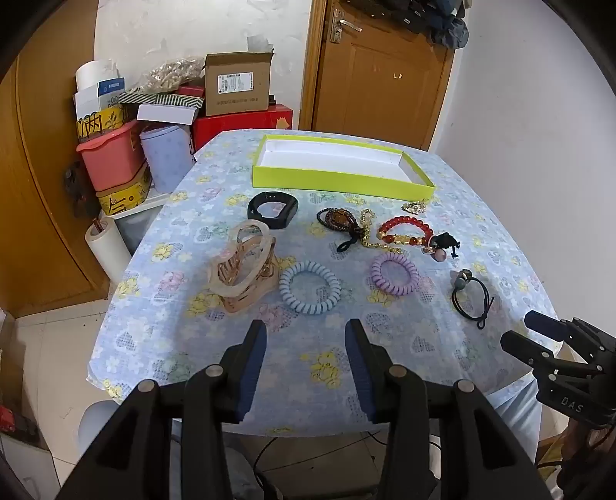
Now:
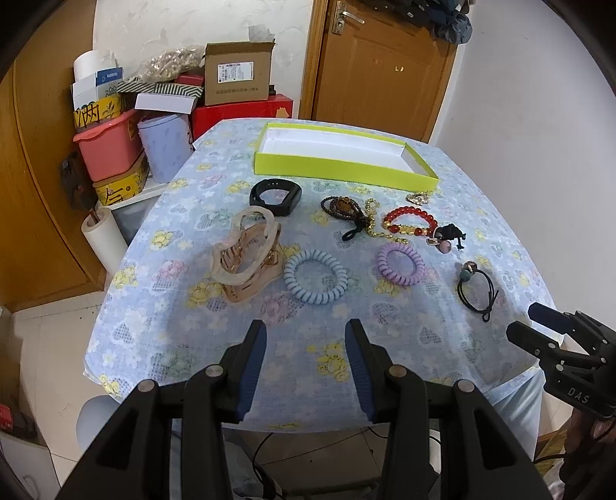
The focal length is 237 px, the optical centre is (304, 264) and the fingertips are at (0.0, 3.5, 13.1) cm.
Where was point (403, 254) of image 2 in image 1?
[397, 264]
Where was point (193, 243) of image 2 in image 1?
[193, 255]
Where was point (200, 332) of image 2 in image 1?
[198, 340]
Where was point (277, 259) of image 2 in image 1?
[272, 271]
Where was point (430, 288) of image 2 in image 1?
[424, 297]
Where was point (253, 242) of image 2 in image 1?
[250, 254]
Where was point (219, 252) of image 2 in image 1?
[216, 265]
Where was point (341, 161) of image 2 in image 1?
[338, 172]
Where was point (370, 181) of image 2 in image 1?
[367, 191]
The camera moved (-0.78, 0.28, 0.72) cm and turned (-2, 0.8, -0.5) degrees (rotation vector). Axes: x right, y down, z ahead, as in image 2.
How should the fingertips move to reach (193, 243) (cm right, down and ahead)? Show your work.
Match in image 1: (193, 255)
Lens distortion: small
Corrected for the turn = (193, 255) rotated by (2, -0.8, 0.5) degrees = (189, 246)
Disparity in x = 189 − 193 = -4 px, too small to triangulate
Depth ≈ 21.3 cm
Right of the camera ≈ -10.8 cm
Down from the camera ≈ -2.1 cm
Offset = (right, down, depth) − fingertips = (-10.8, -2.1, 21.3) − (0.0, 3.5, 13.1) = (-10.8, -5.6, 8.2) cm
Is that point where the fingertips would close? no
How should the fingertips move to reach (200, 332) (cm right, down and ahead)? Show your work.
Match in image 1: (198, 340)
Lens distortion: too large to triangulate
Depth ≈ 15.8 cm
Right of the camera ≈ -7.7 cm
Down from the camera ≈ 5.0 cm
Offset = (right, down, depth) − fingertips = (-7.7, 5.0, 15.8) − (0.0, 3.5, 13.1) = (-7.7, 1.5, 2.7) cm
Is that point where the fingertips would close? no
